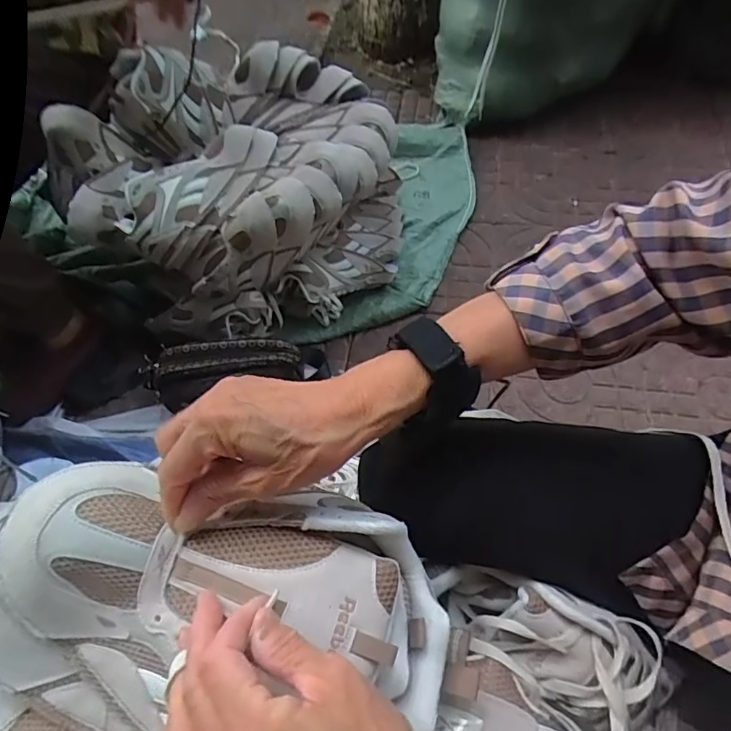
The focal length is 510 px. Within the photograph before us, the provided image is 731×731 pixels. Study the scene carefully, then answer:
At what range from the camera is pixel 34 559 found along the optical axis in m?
0.274

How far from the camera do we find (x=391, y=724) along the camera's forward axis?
22.1 centimetres

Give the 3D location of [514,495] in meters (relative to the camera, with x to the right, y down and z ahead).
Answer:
(0.103, 0.090, 0.355)

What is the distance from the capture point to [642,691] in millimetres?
325

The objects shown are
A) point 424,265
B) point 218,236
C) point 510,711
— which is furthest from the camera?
point 424,265

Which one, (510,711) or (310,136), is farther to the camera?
(310,136)

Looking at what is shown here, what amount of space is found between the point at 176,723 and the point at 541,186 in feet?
3.666

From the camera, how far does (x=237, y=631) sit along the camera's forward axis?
0.246 meters

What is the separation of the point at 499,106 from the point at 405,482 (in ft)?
3.418

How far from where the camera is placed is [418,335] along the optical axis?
0.282 meters

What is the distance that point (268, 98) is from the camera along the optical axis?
0.794m

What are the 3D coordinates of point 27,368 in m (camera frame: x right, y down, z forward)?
(-0.561, 0.005, 0.855)

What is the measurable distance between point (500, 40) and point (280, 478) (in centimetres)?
107.3

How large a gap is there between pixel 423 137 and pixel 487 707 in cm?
111.8

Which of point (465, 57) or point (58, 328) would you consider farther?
point (465, 57)

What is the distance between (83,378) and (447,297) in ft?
2.185

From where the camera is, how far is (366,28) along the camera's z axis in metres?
1.373

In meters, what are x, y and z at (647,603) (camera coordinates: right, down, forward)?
(0.188, 0.159, 0.343)

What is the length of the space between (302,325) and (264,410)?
0.681 m

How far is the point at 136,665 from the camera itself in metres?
0.291

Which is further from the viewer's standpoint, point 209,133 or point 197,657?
point 209,133

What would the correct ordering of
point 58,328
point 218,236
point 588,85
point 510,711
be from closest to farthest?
1. point 510,711
2. point 218,236
3. point 58,328
4. point 588,85

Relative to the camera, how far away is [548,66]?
3.436 ft
